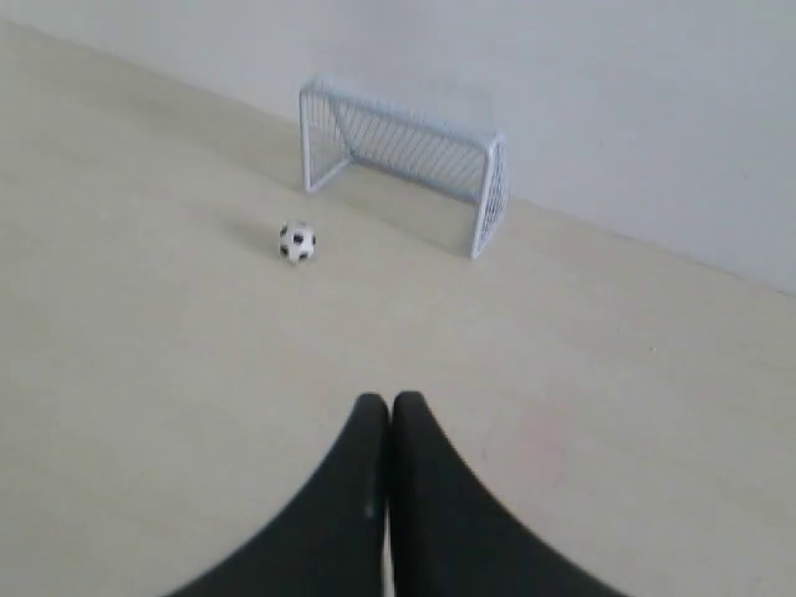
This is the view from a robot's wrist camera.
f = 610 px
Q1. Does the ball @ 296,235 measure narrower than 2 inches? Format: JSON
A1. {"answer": true}

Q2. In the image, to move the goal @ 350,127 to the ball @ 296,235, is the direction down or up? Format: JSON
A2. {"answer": "down"}

